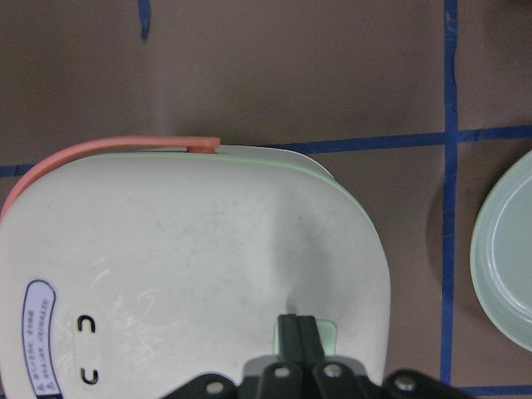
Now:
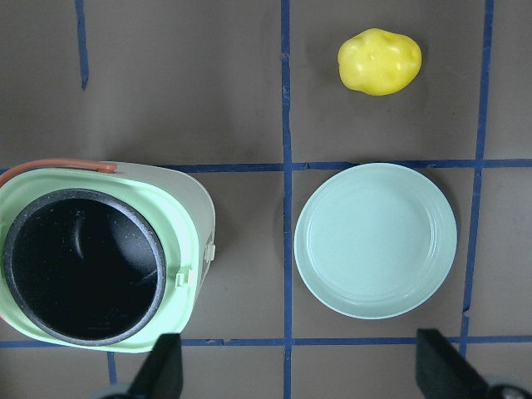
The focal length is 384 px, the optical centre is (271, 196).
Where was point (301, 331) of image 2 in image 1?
[465, 376]
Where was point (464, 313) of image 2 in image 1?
out of view
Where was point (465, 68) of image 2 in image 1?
out of view
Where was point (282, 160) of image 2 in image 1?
[443, 128]
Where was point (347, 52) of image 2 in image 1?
out of view
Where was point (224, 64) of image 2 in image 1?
out of view
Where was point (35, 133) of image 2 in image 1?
[77, 109]
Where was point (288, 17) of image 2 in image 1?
out of view
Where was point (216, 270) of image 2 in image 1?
hidden
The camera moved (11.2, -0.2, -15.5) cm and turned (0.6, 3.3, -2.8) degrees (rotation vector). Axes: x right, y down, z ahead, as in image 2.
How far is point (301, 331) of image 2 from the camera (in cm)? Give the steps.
Same point in image 1: (465, 376)
Lens distortion: small
With the camera's turn undone = (465, 376) rotated by (-0.6, -3.3, 2.8) degrees = (430, 385)
Parallax in x = 430 - 301 = 129 px
Pixels from centre = 430 - 271 = 159 px
Depth = (focal length · move right - pixels from centre · move ahead) / parallax = (384 · 11.2 - 159 · (-15.5)) / 129 = (4300.8 - (-2464.5)) / 129 = 6765.3 / 129 = 52.4 cm
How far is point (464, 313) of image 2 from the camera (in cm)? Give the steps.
Same point in image 1: out of view, so can't triangulate
Depth by eye ≈ 51.1 cm
